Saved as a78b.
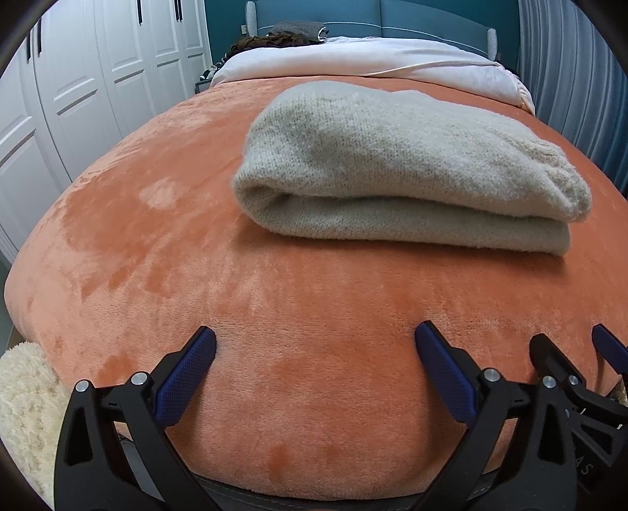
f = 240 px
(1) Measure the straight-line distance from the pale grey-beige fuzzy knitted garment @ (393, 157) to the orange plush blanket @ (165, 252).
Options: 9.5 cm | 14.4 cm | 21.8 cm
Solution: 14.4 cm
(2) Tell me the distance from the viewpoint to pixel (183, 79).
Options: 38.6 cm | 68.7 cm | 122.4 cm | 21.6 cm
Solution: 122.4 cm
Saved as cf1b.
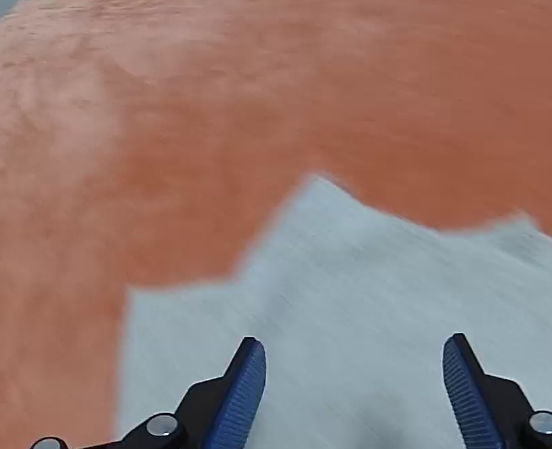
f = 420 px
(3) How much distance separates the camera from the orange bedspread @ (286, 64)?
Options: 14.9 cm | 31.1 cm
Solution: 31.1 cm
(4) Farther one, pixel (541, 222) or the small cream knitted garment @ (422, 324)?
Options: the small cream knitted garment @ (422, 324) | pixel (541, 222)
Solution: pixel (541, 222)
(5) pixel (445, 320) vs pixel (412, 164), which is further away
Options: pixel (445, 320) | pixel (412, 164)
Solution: pixel (412, 164)
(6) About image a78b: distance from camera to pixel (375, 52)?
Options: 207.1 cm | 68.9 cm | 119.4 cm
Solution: 68.9 cm
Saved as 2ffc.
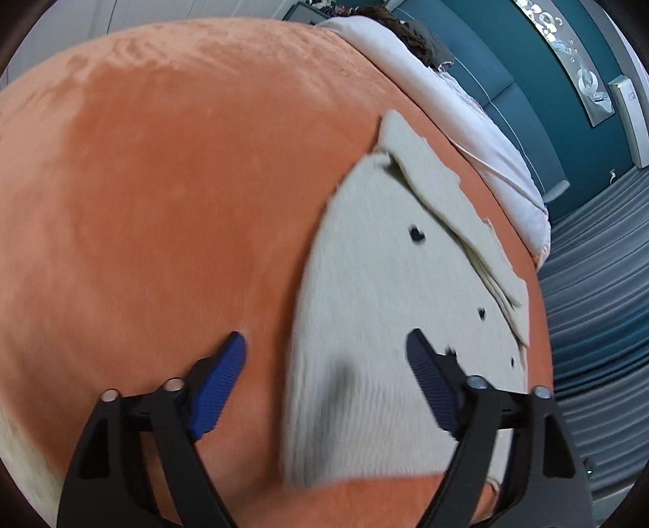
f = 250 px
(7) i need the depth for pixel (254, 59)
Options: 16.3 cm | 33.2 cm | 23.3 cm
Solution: 23.3 cm
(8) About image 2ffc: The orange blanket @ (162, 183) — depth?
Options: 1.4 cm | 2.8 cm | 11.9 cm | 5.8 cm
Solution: 11.9 cm
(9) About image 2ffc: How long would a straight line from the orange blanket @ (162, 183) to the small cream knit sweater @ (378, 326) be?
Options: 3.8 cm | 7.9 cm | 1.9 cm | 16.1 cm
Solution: 16.1 cm
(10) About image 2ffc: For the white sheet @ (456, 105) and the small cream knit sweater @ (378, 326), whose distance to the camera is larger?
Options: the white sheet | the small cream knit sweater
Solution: the white sheet
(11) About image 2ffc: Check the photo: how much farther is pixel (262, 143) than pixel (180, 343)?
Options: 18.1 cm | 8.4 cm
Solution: 8.4 cm
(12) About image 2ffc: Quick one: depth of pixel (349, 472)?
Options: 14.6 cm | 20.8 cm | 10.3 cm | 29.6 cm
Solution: 10.3 cm
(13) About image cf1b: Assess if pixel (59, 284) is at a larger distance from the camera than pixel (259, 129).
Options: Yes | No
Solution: No
